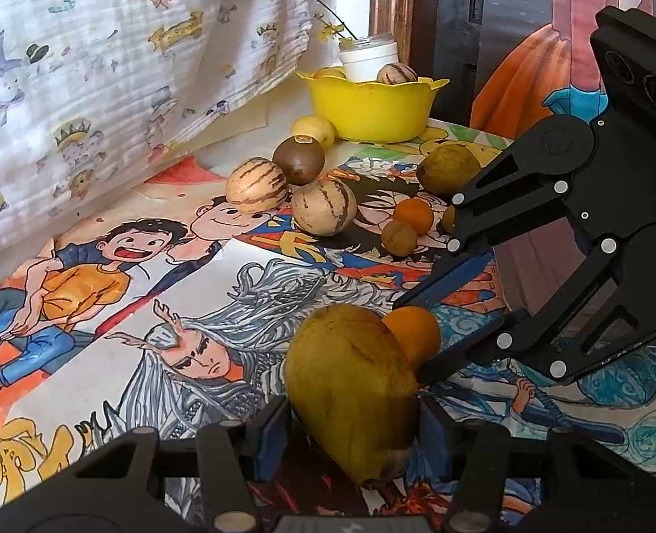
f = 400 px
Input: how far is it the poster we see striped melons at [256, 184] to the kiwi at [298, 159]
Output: Roughly 8.3 centimeters.
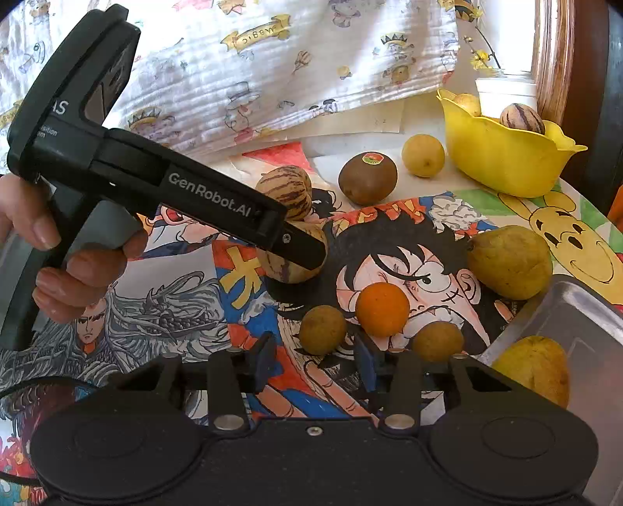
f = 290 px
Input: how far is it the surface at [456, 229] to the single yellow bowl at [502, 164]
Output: Roughly 11.2 centimeters.
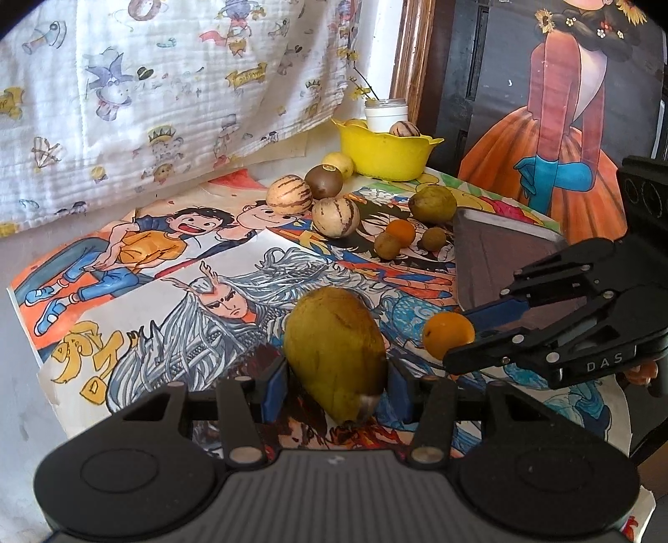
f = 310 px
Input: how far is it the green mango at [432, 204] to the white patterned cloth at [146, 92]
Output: Roughly 36.3 centimeters.
